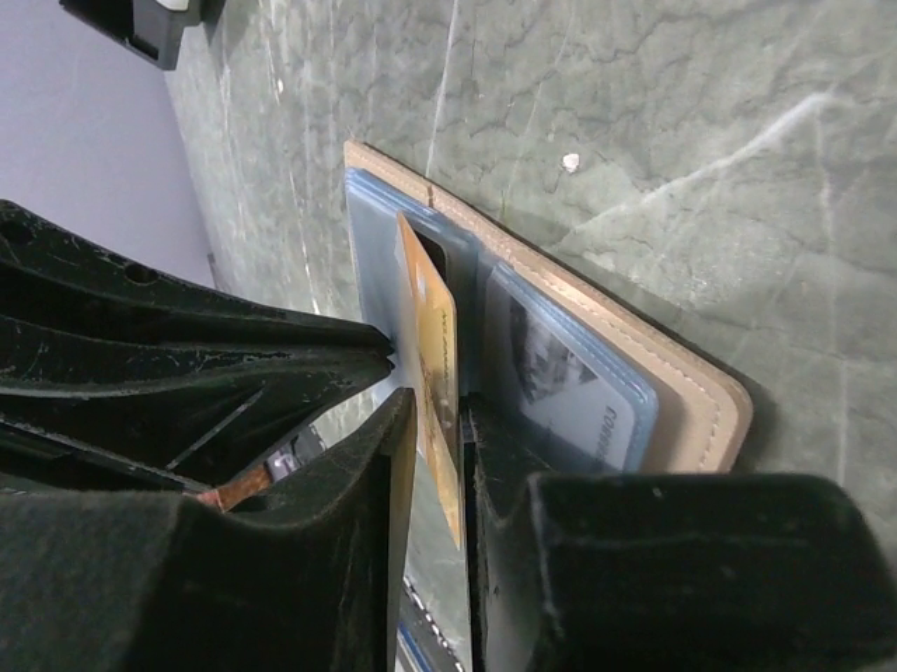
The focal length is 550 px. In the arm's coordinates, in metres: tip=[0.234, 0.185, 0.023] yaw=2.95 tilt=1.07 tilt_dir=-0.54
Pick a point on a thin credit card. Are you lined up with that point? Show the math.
Thin credit card: at (555, 378)
Spot straight below the gripper: (447, 394)
Offset right in the image ≈ 0.032 m
Offset up in the image ≈ 0.024 m
Image right, in the arm's axes = (cos(yaw), sin(yaw)) = (cos(2.95), sin(2.95)) = (-0.982, 0.190)
Image up, in the arm's axes = (-sin(yaw), cos(yaw)) = (-0.190, -0.982)
Move = offset right * image right + offset up * image up = 0.032 * (-0.982, 0.190) + 0.024 * (-0.190, -0.982) = (-0.036, -0.017) m
Target = tip + move = (0.234, 0.185) + (-0.036, -0.017) = (0.198, 0.168) m
Distance to move = sqrt((-0.036)^2 + (-0.017)^2) = 0.040 m
Lined up (within 0.02 m)? 0.040 >= 0.02, so no
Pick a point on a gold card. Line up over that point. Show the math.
Gold card: at (430, 297)
Spot straight below the gripper: (447, 394)
Offset right in the image ≈ -0.005 m
Offset up in the image ≈ 0.029 m
Image right, in the arm's axes = (cos(yaw), sin(yaw)) = (cos(2.95), sin(2.95)) = (-0.982, 0.190)
Image up, in the arm's axes = (-sin(yaw), cos(yaw)) = (-0.190, -0.982)
Move = offset right * image right + offset up * image up = -0.005 * (-0.982, 0.190) + 0.029 * (-0.190, -0.982) = (-0.001, -0.029) m
Target = tip + move = (0.234, 0.185) + (-0.001, -0.029) = (0.233, 0.156) m
Distance to move = sqrt((-0.001)^2 + (-0.029)^2) = 0.029 m
Lined up before moving (within 0.02 m)? 0.029 >= 0.02, so no
